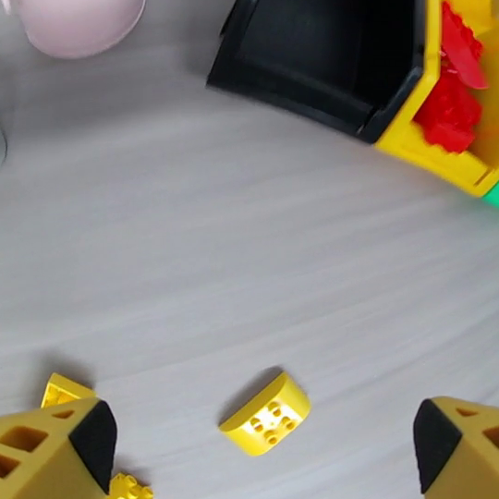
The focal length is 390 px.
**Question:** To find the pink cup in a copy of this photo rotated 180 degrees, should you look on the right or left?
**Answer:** Right

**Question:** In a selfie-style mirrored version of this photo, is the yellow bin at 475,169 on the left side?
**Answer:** Yes

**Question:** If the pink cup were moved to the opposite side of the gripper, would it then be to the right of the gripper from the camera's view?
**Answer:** Yes

